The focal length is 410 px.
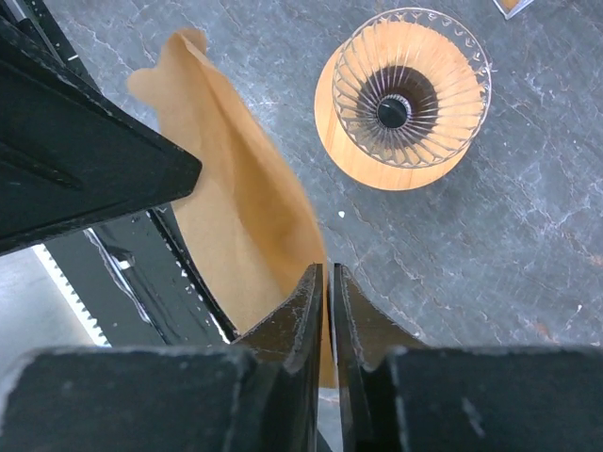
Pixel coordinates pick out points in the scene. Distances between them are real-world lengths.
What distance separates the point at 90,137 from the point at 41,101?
1.3 centimetres

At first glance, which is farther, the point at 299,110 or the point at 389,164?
the point at 299,110

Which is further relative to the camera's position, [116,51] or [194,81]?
[116,51]

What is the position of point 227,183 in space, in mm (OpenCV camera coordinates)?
(-20, -12, 115)

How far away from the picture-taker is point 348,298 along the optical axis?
0.106m

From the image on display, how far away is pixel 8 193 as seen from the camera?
99mm

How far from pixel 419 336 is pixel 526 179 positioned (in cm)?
21.0

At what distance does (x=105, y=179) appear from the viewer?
113 mm

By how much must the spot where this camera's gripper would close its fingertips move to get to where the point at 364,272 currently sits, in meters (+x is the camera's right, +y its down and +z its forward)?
(0.060, 0.033, 0.294)

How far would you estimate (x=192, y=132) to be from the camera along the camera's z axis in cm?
11.6

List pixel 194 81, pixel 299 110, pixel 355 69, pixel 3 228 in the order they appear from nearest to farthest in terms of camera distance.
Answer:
pixel 3 228 < pixel 194 81 < pixel 355 69 < pixel 299 110

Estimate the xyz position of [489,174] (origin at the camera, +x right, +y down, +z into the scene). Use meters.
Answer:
(0.206, -0.056, 0.428)

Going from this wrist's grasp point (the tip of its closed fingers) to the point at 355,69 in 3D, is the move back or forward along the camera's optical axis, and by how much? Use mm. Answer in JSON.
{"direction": "forward", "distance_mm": 140}

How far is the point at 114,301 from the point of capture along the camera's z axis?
0.457 metres

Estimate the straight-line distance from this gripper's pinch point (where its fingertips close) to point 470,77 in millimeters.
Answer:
218

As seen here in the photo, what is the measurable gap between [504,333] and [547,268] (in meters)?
0.087

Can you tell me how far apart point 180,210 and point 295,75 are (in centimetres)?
35.2

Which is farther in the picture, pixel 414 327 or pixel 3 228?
pixel 414 327

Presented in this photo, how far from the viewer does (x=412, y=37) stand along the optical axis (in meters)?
0.286

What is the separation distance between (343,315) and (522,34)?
17.87 inches

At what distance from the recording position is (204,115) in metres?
0.120

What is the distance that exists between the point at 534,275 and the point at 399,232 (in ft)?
0.524

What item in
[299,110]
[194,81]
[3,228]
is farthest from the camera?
[299,110]

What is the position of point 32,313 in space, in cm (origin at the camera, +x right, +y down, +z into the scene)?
(-29.2, 9.5, 46.3)

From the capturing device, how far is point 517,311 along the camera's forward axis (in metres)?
0.435

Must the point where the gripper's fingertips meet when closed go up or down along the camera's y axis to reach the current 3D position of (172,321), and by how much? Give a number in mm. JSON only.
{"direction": "down", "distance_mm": 87}

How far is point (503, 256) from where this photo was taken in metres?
0.432
